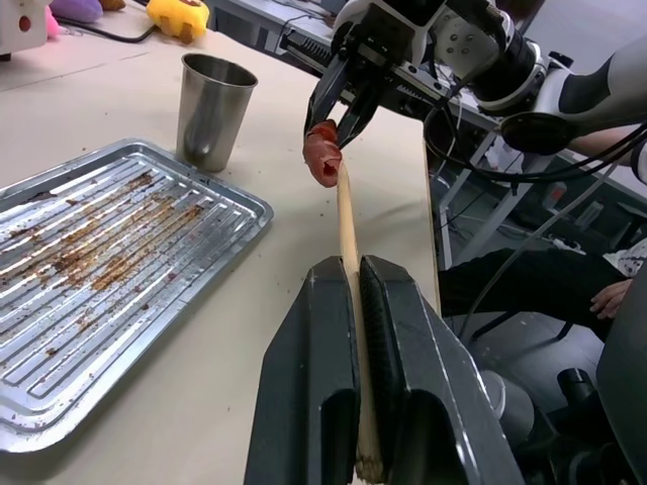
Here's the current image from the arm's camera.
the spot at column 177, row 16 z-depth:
58.4 cm.
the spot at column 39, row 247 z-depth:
23.1 cm.
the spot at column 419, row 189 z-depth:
49.3 cm.
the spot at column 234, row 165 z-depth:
38.7 cm.
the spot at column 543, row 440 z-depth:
36.5 cm.
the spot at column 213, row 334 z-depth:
23.1 cm.
